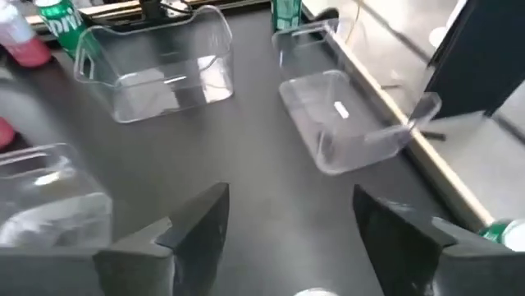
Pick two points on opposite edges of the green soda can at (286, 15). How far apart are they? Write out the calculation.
True span: about 6.7 cm
Edges: (271, 15), (300, 15)
Apparent span = 300 - 271 = 29 px
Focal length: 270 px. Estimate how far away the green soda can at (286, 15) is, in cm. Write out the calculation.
Depth = focal length * true span / apparent span = 270 * 6.7 / 29 = 62.4 cm
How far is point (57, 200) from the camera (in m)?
0.396
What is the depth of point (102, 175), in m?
0.421
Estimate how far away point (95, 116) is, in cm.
49.6
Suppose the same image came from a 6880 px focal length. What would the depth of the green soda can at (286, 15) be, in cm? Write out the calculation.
Depth = focal length * true span / apparent span = 6880 * 6.7 / 29 = 1589.5 cm
